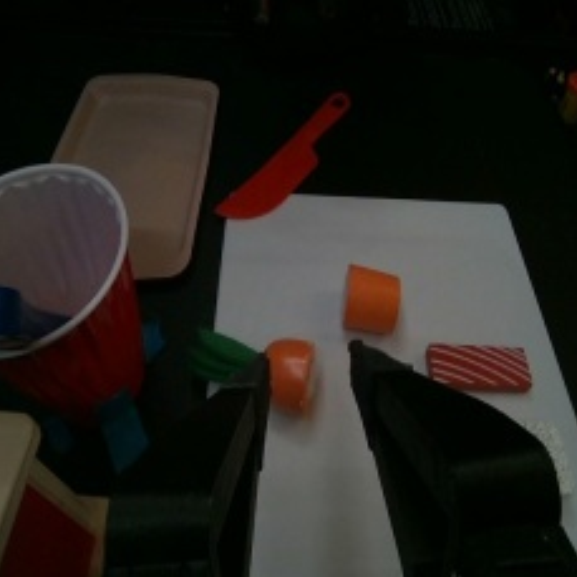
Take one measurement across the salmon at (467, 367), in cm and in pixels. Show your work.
True span ~ 7.5 cm
Edges: (426, 366), (529, 370)
Apparent span = sqrt((529 - 426)**2 + (370 - 366)**2) = 103 px
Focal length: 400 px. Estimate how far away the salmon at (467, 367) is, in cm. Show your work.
Depth = focal length * true span / apparent span = 400 * 7.5 / 103 = 29.1 cm
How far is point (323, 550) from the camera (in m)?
0.245
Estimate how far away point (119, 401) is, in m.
0.261
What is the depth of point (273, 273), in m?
0.335
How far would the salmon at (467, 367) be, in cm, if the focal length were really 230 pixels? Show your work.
Depth = focal length * true span / apparent span = 230 * 7.5 / 103 = 16.7 cm
